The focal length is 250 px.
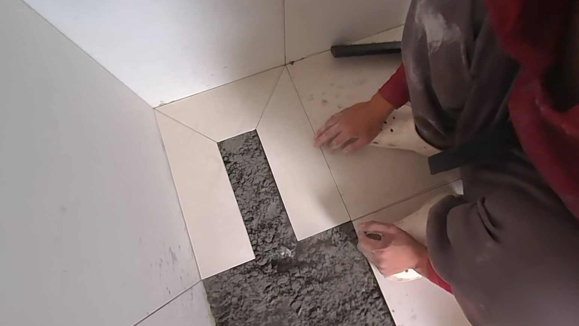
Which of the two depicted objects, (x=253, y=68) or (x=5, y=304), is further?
(x=253, y=68)

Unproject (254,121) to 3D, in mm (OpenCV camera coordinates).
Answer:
(-87, -105, 626)

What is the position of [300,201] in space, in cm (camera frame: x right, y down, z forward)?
(2.6, 8.8, 57.6)

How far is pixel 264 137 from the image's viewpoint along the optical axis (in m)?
0.605

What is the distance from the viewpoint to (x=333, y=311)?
1.761 feet

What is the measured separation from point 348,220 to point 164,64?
51.4 cm

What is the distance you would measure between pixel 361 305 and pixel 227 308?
0.288 meters

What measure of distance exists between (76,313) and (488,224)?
0.596 metres

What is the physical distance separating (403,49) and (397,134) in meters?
0.225

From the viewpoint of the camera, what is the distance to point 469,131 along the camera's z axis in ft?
1.267

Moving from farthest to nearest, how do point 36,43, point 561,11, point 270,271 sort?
point 270,271 → point 36,43 → point 561,11

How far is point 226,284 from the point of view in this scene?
1.792 feet

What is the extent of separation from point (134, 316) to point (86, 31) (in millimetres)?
483

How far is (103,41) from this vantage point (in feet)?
1.361

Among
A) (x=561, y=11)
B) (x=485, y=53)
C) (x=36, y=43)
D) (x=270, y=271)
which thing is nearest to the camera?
(x=561, y=11)

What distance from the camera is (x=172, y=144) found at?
61.2 cm

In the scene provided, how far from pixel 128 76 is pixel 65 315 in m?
0.431

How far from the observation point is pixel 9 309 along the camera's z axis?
0.376 m

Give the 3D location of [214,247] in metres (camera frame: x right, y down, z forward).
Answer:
(-0.165, 0.185, 0.549)

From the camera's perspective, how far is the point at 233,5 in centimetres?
44.9

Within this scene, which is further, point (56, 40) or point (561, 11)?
point (56, 40)

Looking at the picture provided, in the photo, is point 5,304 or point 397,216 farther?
point 397,216

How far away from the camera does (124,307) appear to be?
450mm
